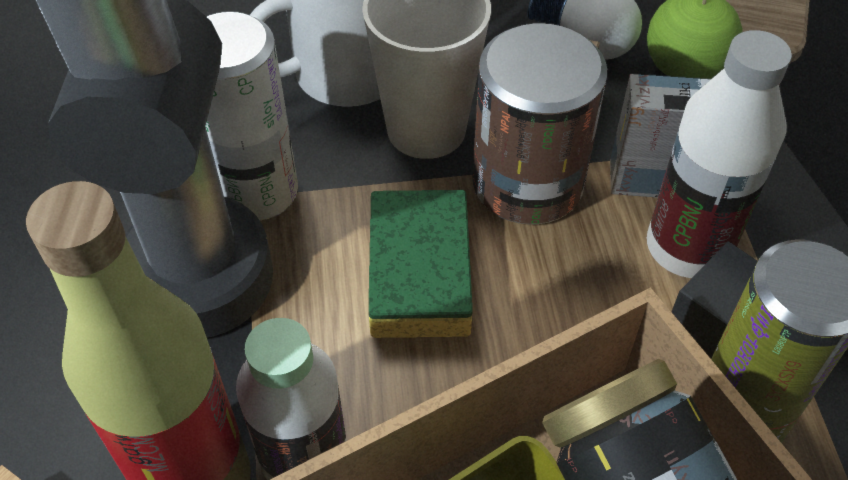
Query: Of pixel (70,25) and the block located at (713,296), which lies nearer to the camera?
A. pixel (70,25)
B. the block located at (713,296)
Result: A
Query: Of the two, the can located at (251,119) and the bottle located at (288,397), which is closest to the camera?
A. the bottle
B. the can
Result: A
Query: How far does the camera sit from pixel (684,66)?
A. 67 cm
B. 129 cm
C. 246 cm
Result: A
